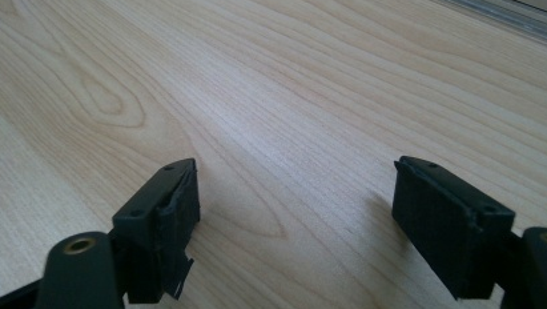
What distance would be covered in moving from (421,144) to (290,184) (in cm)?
5.7

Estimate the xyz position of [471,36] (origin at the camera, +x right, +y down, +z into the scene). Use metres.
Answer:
(0.105, -0.062, 0.153)

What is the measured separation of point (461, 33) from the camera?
0.504 ft

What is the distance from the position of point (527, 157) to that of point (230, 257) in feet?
0.40

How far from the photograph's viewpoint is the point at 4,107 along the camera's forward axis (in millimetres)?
129

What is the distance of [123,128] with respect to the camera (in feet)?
0.40

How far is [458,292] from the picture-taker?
6.4 cm

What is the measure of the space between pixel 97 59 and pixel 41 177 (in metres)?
0.07

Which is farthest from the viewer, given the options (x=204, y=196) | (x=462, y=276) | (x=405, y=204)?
(x=204, y=196)

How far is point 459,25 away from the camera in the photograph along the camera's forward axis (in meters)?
0.16

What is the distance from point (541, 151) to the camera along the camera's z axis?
11.7 centimetres

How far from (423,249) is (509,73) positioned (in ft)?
0.38

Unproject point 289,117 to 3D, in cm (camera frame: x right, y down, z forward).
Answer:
(0.7, -1.6, 12.6)

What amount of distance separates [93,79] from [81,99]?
0.01 m

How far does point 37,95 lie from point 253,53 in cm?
10.3

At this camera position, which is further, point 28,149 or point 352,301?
point 28,149

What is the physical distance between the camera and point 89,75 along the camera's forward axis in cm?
13.9

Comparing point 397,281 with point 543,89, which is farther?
point 543,89

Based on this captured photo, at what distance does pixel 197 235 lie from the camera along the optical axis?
0.330 ft

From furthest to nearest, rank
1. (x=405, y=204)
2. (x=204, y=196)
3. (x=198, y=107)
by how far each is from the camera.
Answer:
(x=198, y=107)
(x=204, y=196)
(x=405, y=204)

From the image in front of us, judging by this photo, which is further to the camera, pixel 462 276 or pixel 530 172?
pixel 530 172

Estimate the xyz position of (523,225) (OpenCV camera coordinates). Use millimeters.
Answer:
(89, 25, 103)

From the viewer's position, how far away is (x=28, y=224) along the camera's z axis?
102 mm
